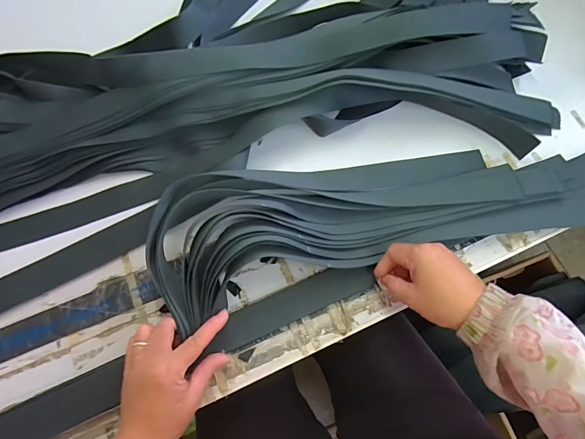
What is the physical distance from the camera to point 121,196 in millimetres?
509

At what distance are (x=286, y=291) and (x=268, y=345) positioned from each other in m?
0.067

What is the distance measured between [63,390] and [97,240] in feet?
0.583

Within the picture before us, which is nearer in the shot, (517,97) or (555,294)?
(517,97)

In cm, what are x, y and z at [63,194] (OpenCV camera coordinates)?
(-30.8, -3.4, 49.6)

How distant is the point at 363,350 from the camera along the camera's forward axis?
1.479 feet

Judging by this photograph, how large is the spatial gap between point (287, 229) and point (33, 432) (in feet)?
1.139

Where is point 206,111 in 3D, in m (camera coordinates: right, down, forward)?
(-0.114, -0.143, 0.489)

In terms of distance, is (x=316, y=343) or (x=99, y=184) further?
(x=99, y=184)

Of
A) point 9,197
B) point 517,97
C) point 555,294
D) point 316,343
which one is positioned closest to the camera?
point 316,343

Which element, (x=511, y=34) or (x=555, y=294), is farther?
(x=555, y=294)

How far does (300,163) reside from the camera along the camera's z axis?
528 mm

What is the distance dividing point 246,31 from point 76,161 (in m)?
0.307

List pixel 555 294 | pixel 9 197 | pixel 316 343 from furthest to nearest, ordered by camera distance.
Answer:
pixel 555 294 > pixel 9 197 > pixel 316 343

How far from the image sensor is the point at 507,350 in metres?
0.310

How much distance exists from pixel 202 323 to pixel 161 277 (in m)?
0.066

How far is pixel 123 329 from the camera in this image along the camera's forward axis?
17.06 inches

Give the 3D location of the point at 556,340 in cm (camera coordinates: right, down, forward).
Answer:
(21.9, 10.0, 30.2)

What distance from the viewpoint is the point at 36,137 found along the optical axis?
0.490 m

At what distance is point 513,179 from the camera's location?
47.7 cm

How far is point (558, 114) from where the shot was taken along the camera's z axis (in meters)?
0.529

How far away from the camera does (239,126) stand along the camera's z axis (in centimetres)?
48.7

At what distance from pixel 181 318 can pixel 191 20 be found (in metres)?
0.406
